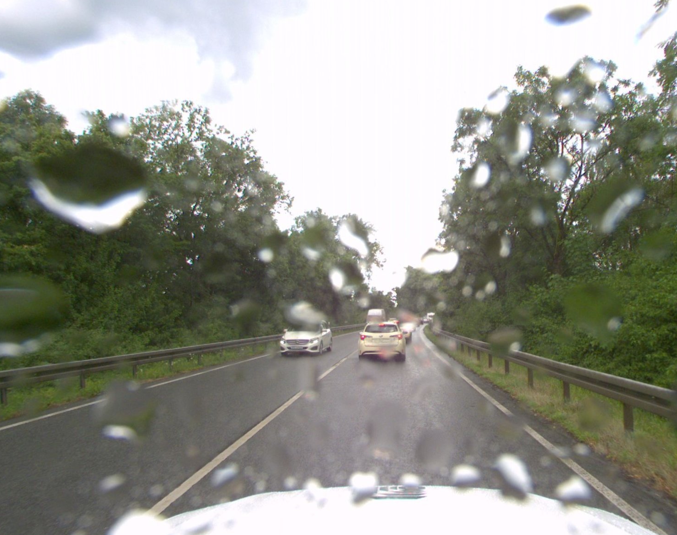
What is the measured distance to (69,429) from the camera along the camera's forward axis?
6.69m

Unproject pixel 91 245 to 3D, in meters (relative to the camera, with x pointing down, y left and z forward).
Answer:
(-0.75, 9.74, 19.17)

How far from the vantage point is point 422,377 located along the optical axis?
11.1 meters

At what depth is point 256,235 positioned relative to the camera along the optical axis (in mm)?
28400

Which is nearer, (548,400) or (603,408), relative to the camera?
(603,408)

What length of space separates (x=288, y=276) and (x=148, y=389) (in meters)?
27.9

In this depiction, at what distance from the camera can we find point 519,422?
6.00 metres

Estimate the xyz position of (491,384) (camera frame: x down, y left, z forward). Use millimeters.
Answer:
(2620, -3495, 9618)

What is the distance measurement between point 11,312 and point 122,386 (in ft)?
19.5

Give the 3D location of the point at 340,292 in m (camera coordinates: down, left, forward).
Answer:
(3.25, -0.44, 57.15)

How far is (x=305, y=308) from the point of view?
45916mm

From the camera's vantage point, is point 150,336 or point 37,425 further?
point 150,336

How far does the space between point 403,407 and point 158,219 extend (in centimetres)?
1612

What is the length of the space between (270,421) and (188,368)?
346 inches

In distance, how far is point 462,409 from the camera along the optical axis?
7.05 meters

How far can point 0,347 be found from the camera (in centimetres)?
1137

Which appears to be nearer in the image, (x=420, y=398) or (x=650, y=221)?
(x=420, y=398)

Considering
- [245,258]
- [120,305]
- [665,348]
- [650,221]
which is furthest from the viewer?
[245,258]

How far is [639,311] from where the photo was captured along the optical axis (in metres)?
7.64

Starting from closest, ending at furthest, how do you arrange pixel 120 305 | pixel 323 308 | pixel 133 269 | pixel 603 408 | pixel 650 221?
pixel 603 408 < pixel 120 305 < pixel 133 269 < pixel 650 221 < pixel 323 308

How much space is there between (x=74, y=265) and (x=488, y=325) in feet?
53.4

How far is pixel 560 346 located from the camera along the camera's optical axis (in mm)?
11737

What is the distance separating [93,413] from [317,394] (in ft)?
12.8
